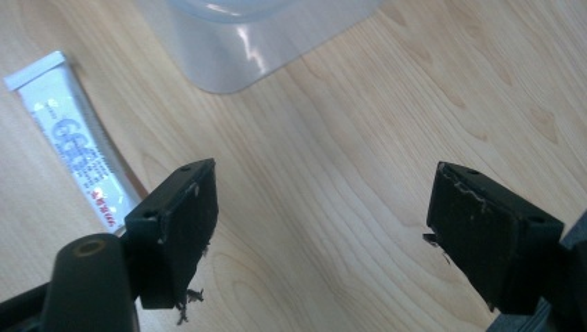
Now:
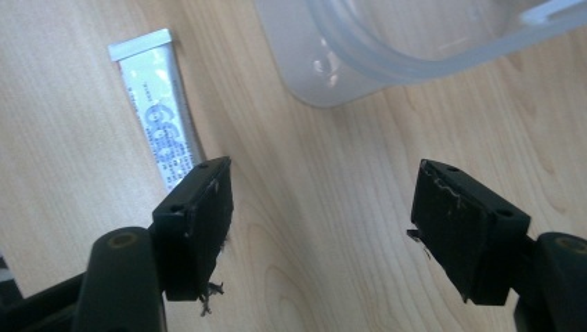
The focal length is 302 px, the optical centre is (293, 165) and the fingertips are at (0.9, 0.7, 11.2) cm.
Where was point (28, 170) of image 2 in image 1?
out of view
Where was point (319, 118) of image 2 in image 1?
[229, 103]
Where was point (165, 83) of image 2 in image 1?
[67, 99]
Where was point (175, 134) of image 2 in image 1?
[84, 142]
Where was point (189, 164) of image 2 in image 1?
[103, 166]
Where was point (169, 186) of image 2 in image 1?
[88, 191]
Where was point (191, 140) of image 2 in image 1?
[105, 146]
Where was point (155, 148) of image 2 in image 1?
[67, 160]
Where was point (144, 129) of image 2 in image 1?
[53, 144]
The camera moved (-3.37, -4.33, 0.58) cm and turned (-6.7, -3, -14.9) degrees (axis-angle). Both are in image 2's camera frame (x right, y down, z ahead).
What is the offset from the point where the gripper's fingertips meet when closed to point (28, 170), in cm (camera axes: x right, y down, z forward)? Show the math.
Match in image 1: out of view, so can't triangulate
Depth ≈ 16.1 cm
Right of the camera ≈ -14.3 cm
Down from the camera ≈ 0.3 cm
From the fingertips = (right, down, depth) − fingertips = (-14.3, 0.3, 16.1) − (0.9, 0.7, 11.2) = (-15.2, -0.4, 4.9) cm
Between the fingers? no
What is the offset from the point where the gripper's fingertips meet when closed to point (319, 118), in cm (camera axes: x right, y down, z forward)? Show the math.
Match in image 1: (229, 103)
Lens distortion: small
With the camera's turn undone = (229, 103) rotated by (6.7, 3, 14.9) degrees = (266, 53)
Shift in y = 53 − 118 = -65 px
Pixels from centre = 53 − 165 = -112 px
Depth = (focal length × move down − pixels from centre × move ahead) / shift = (302 × (-4.33) − (-112) × 0.58) / (-65) = (-1307.66 − (-64.96)) / (-65) = -1242.7 / (-65) = 19.1 cm
Right of the camera = (x − centre x) × depth / focal length = (319 − 293) × 19.1 / 302 = 1.6 cm
Down from the camera = (y − centre y) × depth / focal length = (118 − 165) × 19.1 / 302 = -3.0 cm
From the fingertips = (right, down, depth) − fingertips = (1.6, -3.0, 19.1) − (0.9, 0.7, 11.2) = (0.7, -3.7, 7.9) cm
Between the fingers? no
